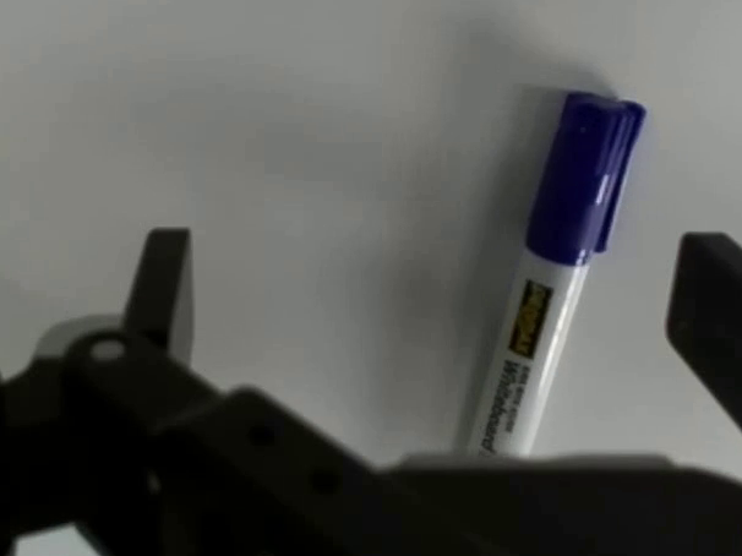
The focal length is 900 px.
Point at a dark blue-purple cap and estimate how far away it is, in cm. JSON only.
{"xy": [599, 123], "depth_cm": 19.7}
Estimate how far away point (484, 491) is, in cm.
9.2
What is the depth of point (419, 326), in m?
0.228
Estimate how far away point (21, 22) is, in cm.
20.1
